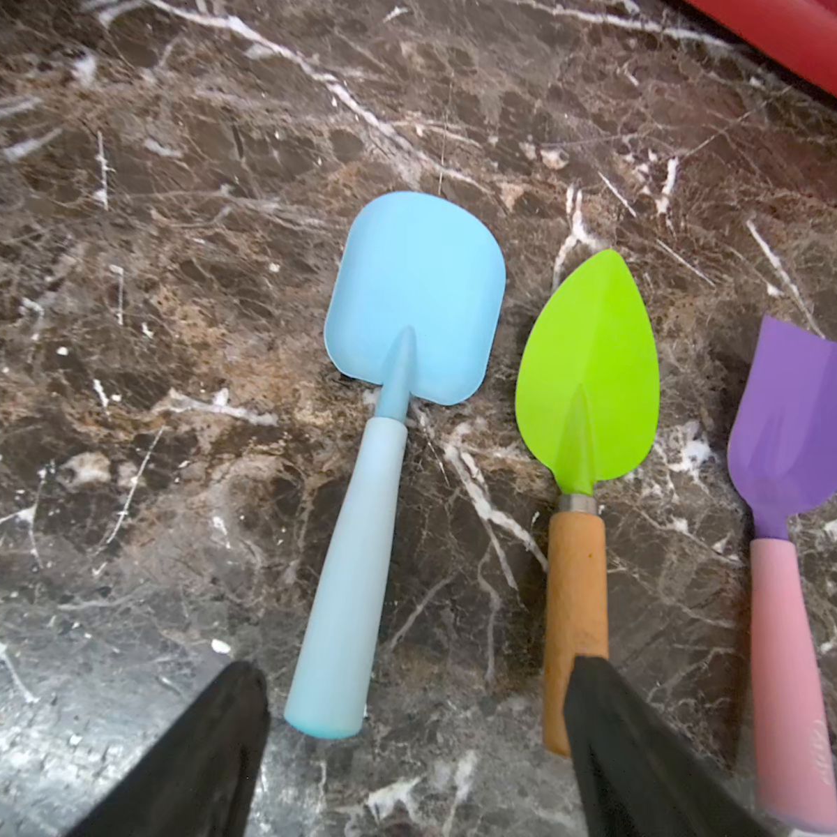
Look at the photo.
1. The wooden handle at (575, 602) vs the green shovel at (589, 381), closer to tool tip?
wooden handle
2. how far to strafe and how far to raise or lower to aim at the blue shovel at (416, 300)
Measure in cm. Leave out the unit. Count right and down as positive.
(-0.2, -3.9)
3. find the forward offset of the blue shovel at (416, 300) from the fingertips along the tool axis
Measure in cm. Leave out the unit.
14.0
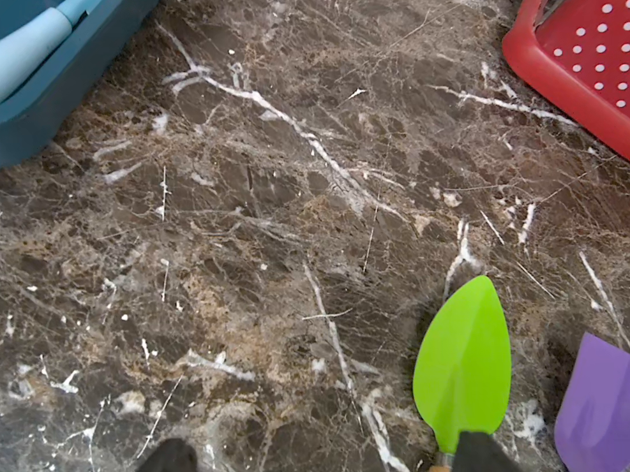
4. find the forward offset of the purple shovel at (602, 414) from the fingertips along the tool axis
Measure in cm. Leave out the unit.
14.7
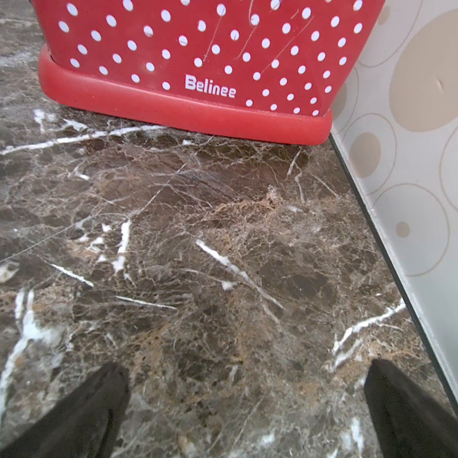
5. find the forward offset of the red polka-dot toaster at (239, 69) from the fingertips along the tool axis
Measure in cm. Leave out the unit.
17.7
